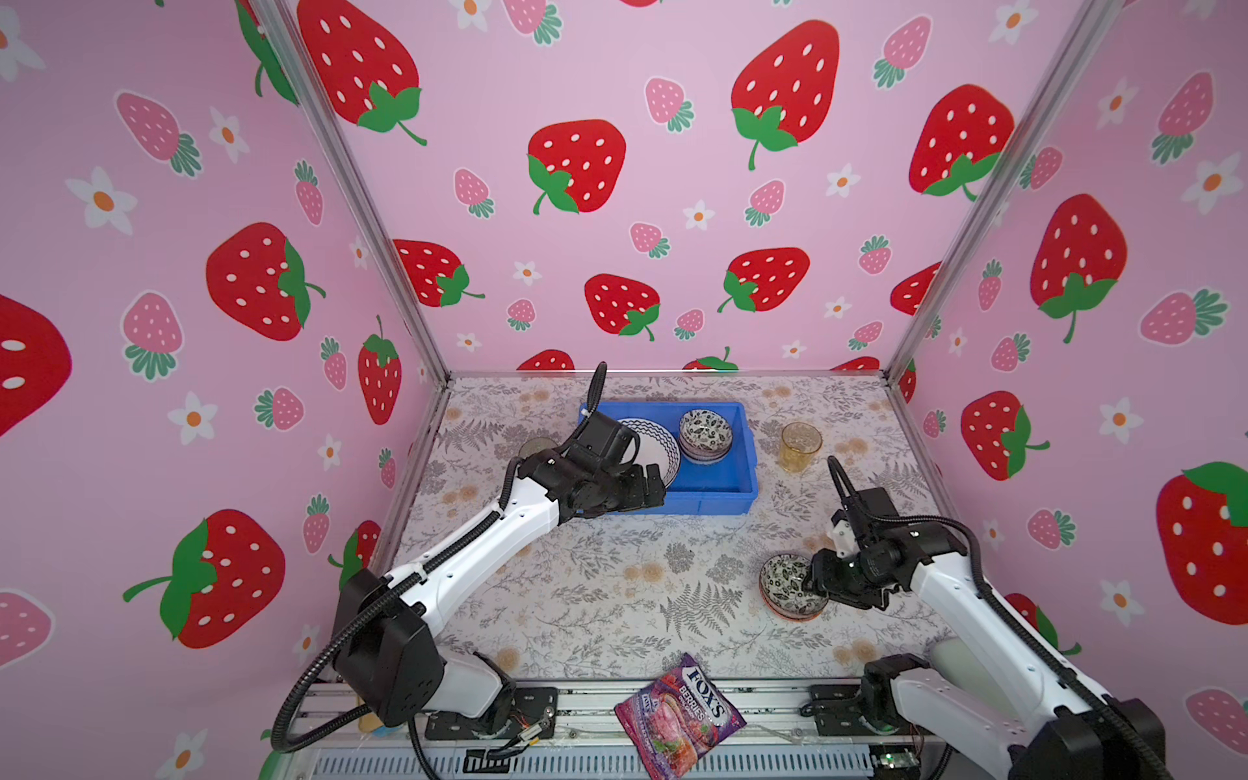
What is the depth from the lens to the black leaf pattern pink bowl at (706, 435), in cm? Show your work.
Actual size ~ 11.8 cm
Opposite edges: (679, 435), (734, 435)
Size in pixels = 734 - 679 = 55 px
Focal length ~ 470 px
Distance from the camera = focal length * actual size / size in pixels = 470 * 11.8 / 55 = 100.8 cm
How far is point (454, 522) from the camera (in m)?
0.975
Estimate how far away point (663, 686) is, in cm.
76.0
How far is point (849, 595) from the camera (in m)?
0.714
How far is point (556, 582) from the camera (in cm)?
89.7
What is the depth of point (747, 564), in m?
0.918
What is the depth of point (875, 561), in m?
0.623
